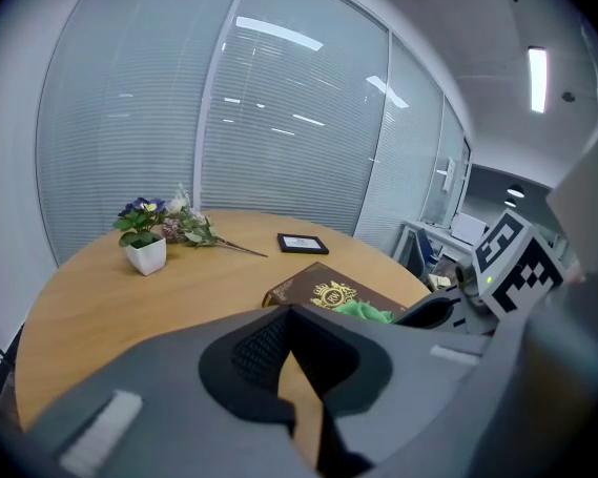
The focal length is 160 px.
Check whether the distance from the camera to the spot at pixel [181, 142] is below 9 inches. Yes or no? no
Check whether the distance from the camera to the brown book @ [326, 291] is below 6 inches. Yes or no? no
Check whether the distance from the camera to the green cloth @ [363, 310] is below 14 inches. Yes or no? yes
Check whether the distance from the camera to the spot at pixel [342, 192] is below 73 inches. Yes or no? yes
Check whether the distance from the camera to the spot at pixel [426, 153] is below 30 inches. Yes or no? no
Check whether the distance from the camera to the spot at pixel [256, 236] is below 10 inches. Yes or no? no
